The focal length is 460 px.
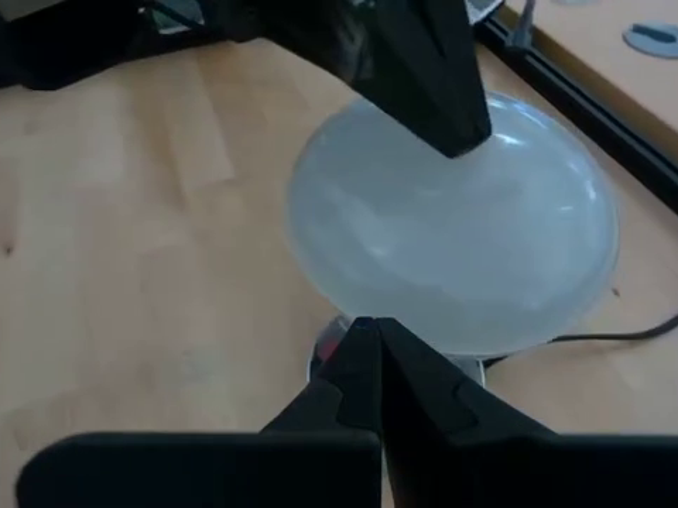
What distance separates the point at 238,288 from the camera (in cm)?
30.9

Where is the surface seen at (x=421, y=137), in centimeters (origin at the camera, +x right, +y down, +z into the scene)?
(2.7, -3.8, 15.0)

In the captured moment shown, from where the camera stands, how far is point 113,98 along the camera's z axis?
17.57 inches

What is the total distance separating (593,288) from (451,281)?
1.71 inches

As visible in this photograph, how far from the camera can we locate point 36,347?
0.932ft

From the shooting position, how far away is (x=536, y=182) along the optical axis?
5.89 inches

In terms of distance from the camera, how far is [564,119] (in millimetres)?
411

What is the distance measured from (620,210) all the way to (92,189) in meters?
0.411

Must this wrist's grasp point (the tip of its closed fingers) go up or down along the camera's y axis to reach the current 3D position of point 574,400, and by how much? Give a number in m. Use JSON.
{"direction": "down", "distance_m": 0.063}

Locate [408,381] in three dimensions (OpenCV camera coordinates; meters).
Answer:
(0.011, 0.020, 0.074)

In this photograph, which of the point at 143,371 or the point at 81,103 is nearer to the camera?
the point at 143,371

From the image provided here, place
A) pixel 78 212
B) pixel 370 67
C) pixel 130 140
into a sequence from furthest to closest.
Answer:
pixel 130 140
pixel 78 212
pixel 370 67

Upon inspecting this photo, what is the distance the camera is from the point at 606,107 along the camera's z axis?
0.393m

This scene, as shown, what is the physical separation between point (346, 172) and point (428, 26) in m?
0.052

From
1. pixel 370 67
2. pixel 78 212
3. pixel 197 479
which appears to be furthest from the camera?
pixel 78 212

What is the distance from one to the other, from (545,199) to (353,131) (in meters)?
0.068

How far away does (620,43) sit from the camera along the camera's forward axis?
19.21 inches

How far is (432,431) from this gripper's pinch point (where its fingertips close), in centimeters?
4.8

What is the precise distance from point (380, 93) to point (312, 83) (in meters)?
0.328

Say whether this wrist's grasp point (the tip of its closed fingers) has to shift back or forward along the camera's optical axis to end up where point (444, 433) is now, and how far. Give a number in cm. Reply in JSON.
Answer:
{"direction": "back", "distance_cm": 5.0}

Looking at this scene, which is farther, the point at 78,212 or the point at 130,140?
the point at 130,140

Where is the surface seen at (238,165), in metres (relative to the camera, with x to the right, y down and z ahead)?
(-0.084, -0.073, 0.383)

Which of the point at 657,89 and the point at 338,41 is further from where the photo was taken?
the point at 657,89

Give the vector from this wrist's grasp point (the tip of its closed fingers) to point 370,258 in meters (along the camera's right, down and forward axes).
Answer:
(0.002, -0.017, 0.045)

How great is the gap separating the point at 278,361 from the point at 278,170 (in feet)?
0.556

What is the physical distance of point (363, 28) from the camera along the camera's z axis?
141 mm

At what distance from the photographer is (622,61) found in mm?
465
